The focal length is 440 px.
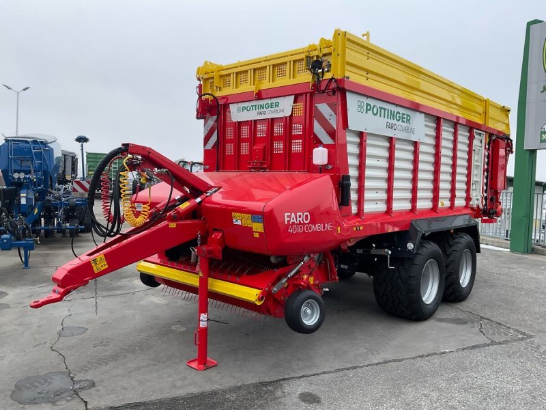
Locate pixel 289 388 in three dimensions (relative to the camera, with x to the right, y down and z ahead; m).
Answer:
(0.12, 1.40, 3.40)

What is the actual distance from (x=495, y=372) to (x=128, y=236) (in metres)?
3.33

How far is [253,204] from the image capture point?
11.1ft

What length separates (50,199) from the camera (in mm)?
9969

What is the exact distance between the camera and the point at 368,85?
4250 mm

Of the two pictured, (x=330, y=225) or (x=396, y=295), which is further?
(x=396, y=295)

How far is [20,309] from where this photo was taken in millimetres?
5234

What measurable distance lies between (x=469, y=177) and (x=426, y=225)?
5.47ft

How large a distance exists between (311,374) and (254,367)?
0.49 meters

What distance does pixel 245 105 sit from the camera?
4.79 metres

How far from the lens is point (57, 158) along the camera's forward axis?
1057 cm

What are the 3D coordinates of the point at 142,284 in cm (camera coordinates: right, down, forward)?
(-191, 116, 649)

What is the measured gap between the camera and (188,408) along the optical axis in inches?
121

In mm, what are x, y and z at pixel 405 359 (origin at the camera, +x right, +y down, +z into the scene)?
(1198, 1389, 3998)

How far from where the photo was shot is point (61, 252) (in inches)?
365

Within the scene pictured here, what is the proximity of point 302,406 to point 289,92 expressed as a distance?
2.80 m

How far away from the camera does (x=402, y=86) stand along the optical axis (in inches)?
190

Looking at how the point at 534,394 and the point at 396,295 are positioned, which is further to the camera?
the point at 396,295

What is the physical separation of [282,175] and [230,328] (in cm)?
177

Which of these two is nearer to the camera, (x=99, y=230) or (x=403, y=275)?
(x=99, y=230)

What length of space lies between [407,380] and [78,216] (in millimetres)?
9190
